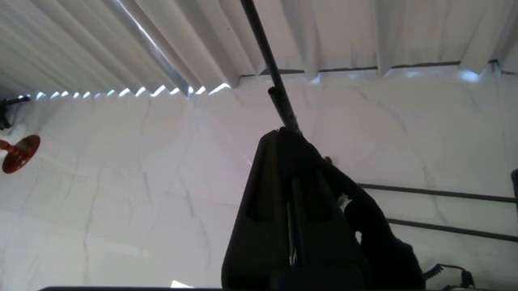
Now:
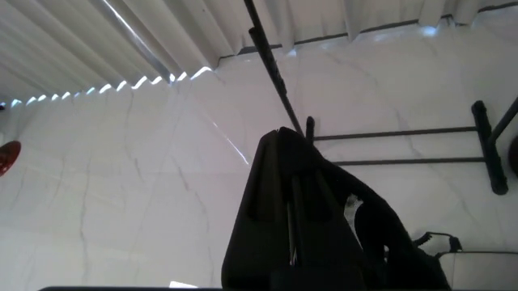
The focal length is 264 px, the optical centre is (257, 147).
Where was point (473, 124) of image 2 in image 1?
[512, 195]
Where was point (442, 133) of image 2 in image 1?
[473, 199]
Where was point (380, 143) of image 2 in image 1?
[400, 199]
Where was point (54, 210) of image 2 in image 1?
[62, 213]
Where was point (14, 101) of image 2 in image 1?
[40, 94]
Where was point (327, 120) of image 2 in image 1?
[346, 162]
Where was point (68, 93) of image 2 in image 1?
[89, 92]
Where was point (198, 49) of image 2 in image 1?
[218, 66]
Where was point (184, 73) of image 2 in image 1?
[203, 87]
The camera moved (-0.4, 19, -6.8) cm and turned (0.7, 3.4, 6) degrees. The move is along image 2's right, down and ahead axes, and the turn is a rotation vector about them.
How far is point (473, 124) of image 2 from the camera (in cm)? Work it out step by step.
Same point in image 1: (512, 195)
Lens distortion: small
Without the rotation = (512, 195) rotated by (-0.7, -3.4, -6) degrees = (487, 171)
Disparity in y = 171 - 124 = 47 px
Pixels from centre = 171 - 147 = 24 px
Depth = (focal length * move down - pixels from centre * move ahead) / disparity = (264 * 19 - 24 * (-6.8)) / 47 = (5016 - (-163.2)) / 47 = 5179.2 / 47 = 110.2 cm
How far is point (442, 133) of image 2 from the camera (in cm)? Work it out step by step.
Same point in image 1: (473, 199)
Lens distortion: small
Without the rotation = (473, 199) rotated by (-0.7, -3.4, -6) degrees = (453, 179)
Disparity in y = 179 - 133 = 46 px
Pixels from centre = 179 - 147 = 32 px
Depth = (focal length * move down - pixels from centre * move ahead) / disparity = (264 * 19 - 32 * (-6.8)) / 46 = (5016 - (-217.6)) / 46 = 5233.6 / 46 = 113.8 cm
